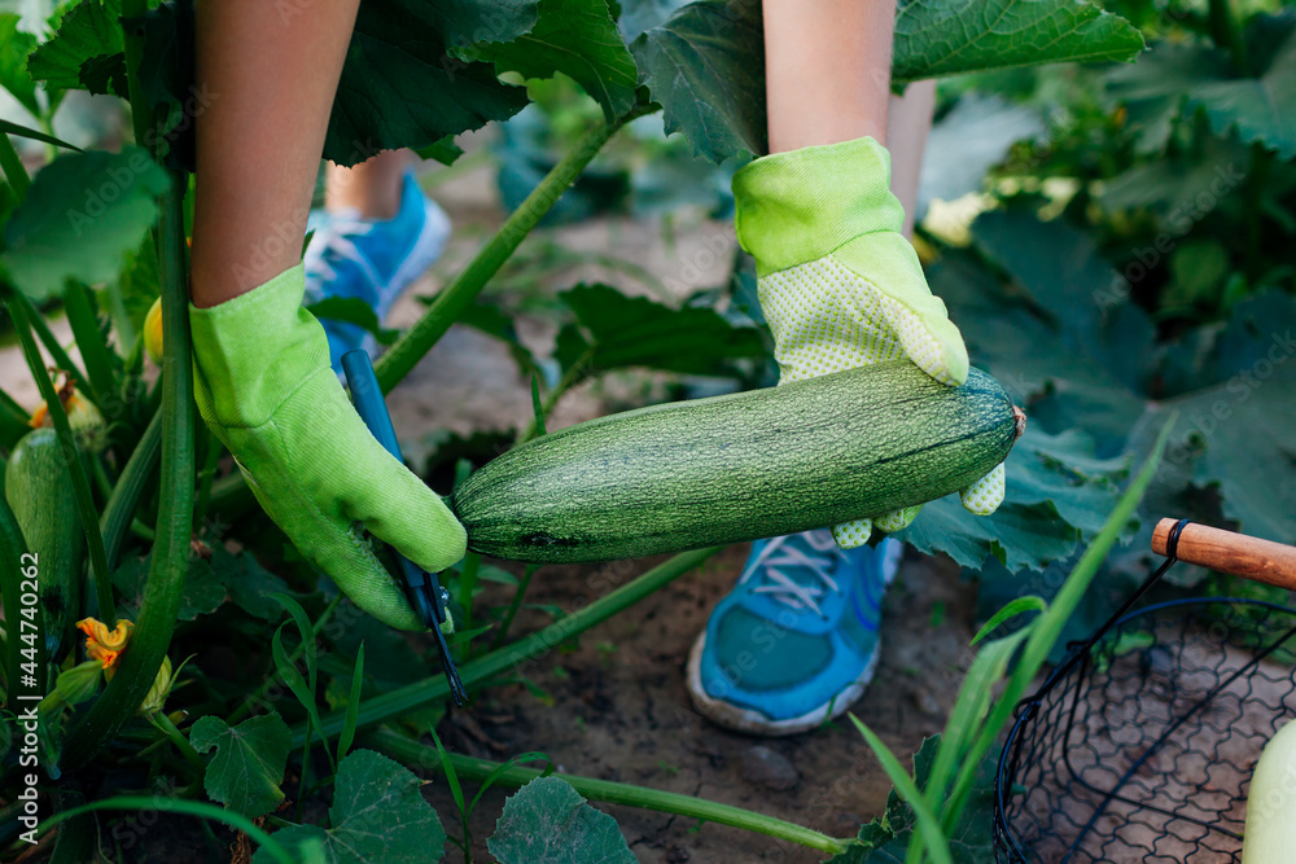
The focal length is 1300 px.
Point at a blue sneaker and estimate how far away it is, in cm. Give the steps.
Location: (792, 635)
Endpoints: (717, 720), (888, 539)
Size in the image = √((888 − 717)² + (720 − 539)²) = 249 px
Actual size ≈ 16.3 cm
Depth = focal length × actual size ÷ size in the image = 1300 × 16.3 ÷ 249 = 85.1 cm
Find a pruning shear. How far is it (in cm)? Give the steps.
Location: (410, 570)
Endpoints: (355, 352), (459, 702)
Size in the image = √((459 − 355)² + (702 − 352)²) = 365 px
Actual size ≈ 18.0 cm
Depth = focal length × actual size ÷ size in the image = 1300 × 18.0 ÷ 365 = 64.1 cm
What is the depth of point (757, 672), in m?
0.83
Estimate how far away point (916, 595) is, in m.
0.97
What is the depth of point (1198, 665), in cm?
86.9
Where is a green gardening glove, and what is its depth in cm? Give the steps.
Location: (846, 281)
Endpoints: (788, 153), (975, 511)
Size in the image = √((975 − 788)² + (511 − 153)²) = 404 px
Actual size ≈ 21.0 cm
Depth = focal length × actual size ÷ size in the image = 1300 × 21.0 ÷ 404 = 67.6 cm
